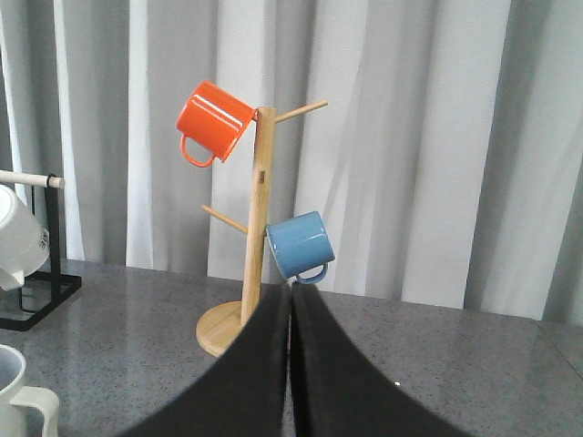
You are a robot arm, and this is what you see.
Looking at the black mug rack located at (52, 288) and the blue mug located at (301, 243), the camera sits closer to the blue mug.
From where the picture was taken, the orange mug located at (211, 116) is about 48.8 cm away.
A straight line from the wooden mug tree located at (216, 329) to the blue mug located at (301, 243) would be 15.7 cm long.
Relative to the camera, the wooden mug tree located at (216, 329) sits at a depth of 56.3 cm.
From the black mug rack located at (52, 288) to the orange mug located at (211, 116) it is 33.3 cm.
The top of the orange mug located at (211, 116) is 29.8 cm above the table.
